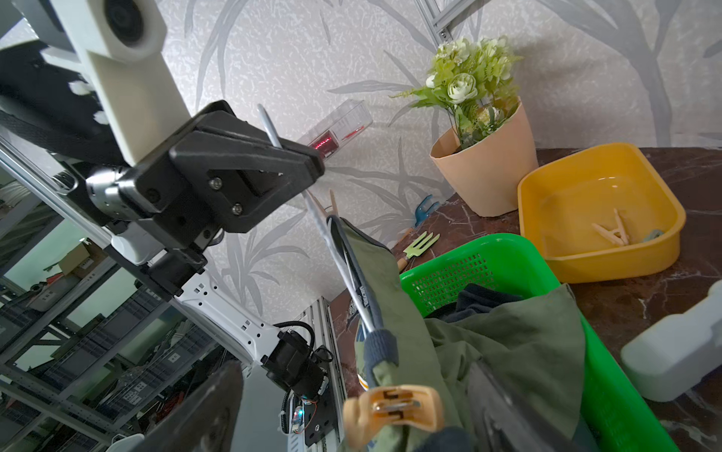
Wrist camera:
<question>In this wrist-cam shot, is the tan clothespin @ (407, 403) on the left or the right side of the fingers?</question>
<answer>Confirmed: right.</answer>
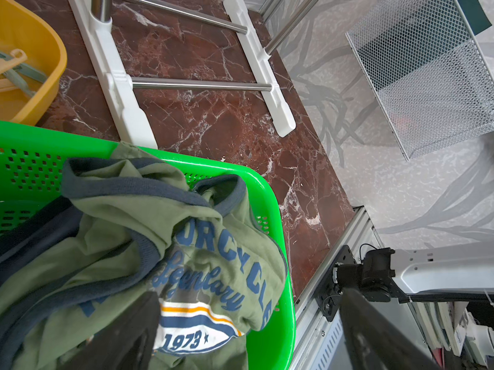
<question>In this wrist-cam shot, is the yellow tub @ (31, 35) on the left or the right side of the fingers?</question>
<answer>Confirmed: left.</answer>
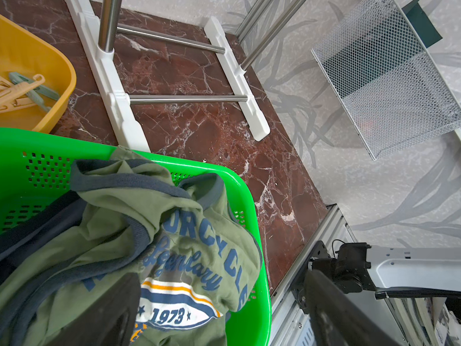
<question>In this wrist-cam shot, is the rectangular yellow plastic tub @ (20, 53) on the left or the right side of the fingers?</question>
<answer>Confirmed: left.</answer>
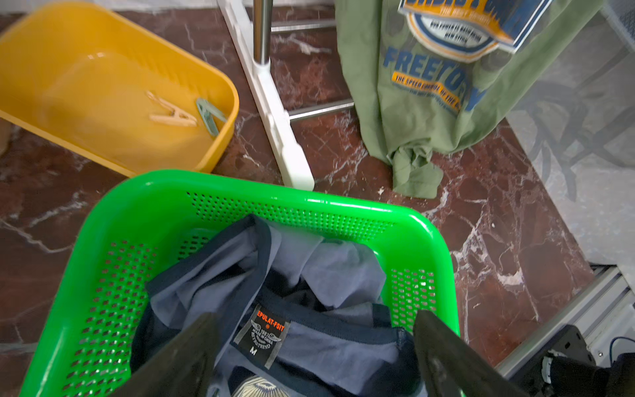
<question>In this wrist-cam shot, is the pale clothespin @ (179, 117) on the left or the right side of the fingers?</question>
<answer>Confirmed: left.</answer>
